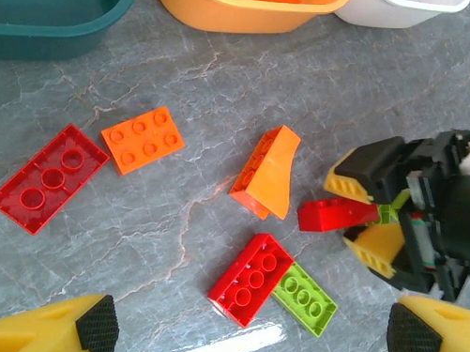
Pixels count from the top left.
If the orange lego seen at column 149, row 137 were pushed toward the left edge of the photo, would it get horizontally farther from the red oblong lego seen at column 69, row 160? no
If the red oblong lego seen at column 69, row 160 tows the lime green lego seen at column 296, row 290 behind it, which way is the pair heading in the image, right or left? left
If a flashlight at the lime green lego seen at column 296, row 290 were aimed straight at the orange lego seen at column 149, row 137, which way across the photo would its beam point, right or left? left
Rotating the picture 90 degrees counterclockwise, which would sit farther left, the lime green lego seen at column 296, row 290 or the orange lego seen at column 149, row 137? the orange lego
